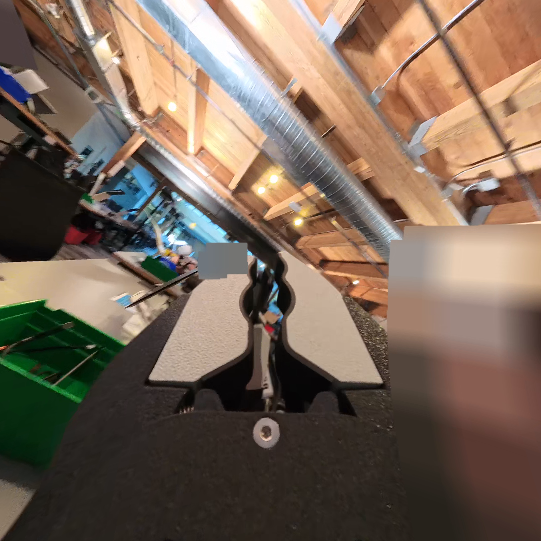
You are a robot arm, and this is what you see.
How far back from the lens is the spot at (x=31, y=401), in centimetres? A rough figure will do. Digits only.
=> 29
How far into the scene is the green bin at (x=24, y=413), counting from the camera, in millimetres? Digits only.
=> 287
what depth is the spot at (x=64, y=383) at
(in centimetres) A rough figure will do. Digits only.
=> 44
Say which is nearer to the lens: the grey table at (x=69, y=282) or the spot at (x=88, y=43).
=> grey table at (x=69, y=282)
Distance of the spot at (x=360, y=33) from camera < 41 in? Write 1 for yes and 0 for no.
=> 0
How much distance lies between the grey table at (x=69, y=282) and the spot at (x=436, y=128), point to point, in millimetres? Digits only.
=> 2913
